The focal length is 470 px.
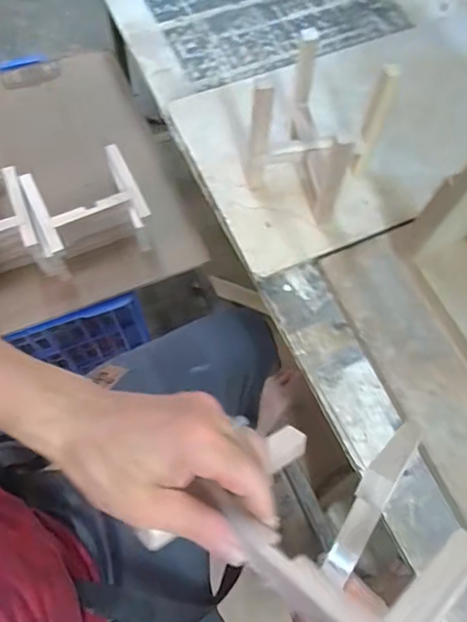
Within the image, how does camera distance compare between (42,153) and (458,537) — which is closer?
(458,537)

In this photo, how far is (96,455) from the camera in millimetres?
271

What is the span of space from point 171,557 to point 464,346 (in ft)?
1.26

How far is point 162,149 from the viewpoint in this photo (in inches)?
51.90

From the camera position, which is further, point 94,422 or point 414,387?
point 414,387

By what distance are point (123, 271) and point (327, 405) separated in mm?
440

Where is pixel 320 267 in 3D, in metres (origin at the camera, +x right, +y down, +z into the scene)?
(0.107, -0.053, 0.578)

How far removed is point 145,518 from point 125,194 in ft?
1.81

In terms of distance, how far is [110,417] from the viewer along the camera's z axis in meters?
0.28

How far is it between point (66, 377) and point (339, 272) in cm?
36.6

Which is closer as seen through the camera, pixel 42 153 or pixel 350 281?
pixel 350 281

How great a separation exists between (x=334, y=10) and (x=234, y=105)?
28.0cm

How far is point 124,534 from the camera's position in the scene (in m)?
0.46

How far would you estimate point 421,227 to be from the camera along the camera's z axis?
492 mm

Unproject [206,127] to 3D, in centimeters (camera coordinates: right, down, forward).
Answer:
(-3.7, -24.6, 63.5)

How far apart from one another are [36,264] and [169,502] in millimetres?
602

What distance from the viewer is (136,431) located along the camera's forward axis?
0.27 meters

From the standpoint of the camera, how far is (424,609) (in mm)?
247

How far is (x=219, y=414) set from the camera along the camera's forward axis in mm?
287

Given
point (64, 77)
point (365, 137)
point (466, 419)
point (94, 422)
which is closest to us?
point (94, 422)

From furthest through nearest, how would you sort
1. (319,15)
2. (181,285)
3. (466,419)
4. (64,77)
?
1. (181,285)
2. (64,77)
3. (319,15)
4. (466,419)

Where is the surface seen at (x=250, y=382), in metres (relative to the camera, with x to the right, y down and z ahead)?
(0.021, 0.087, 0.576)

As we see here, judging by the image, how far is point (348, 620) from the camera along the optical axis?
24.0 cm
